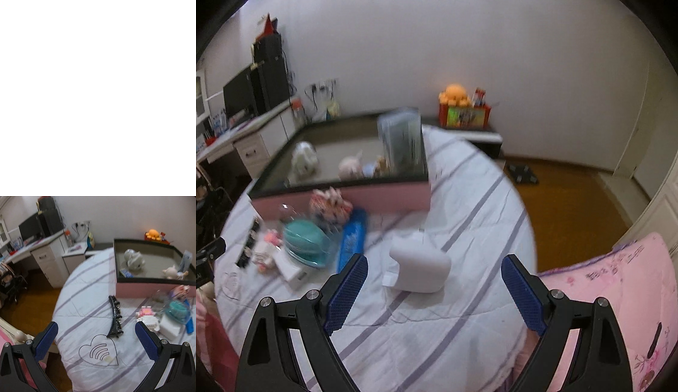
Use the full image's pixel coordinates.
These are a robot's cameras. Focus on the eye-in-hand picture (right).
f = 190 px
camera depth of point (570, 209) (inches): 48.7
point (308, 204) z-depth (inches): 7.8
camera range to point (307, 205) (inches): 7.8
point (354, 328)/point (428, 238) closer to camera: point (354, 328)
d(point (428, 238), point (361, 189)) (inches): 3.6
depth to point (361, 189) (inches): 7.7
